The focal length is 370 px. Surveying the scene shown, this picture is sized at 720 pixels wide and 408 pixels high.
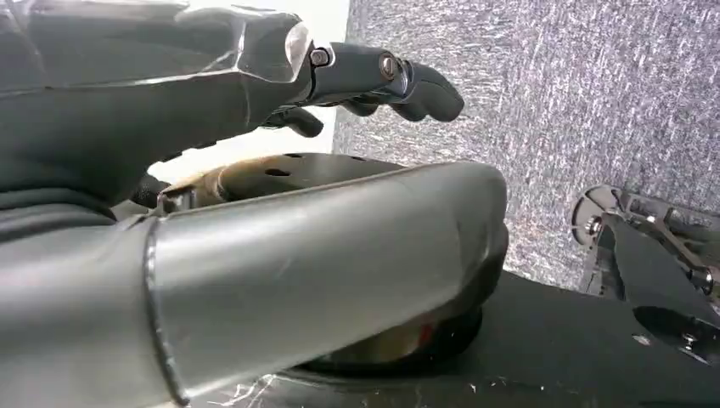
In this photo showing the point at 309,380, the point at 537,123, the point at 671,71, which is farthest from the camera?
the point at 537,123

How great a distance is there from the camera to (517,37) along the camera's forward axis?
0.580m

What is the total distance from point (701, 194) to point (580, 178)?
128 mm

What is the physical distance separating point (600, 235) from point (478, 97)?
12.80 inches

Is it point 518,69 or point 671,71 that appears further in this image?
point 518,69

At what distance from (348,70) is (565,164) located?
0.478 meters

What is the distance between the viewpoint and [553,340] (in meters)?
0.137

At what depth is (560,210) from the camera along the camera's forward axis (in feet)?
1.751

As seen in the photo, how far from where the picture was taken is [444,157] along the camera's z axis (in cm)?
69.4

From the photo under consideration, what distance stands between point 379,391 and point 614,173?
509mm

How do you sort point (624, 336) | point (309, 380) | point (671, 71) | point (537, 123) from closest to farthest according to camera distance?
point (309, 380)
point (624, 336)
point (671, 71)
point (537, 123)

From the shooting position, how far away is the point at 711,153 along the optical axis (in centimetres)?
40.7

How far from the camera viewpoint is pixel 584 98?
1.662 feet

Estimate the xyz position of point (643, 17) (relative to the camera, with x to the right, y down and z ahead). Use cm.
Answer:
(35.3, -23.4, 45.4)

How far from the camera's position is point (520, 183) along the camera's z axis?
580 mm

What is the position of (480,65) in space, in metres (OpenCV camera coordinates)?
(0.208, -0.240, 0.632)

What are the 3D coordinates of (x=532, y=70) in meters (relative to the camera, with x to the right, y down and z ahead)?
(0.266, -0.207, 0.561)

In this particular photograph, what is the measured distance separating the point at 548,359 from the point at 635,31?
0.516 m

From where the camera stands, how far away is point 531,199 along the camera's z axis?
0.567 metres

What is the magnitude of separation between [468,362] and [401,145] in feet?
2.263

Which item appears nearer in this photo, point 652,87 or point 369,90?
point 369,90

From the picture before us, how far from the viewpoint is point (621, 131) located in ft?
1.552

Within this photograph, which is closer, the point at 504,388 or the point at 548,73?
the point at 504,388
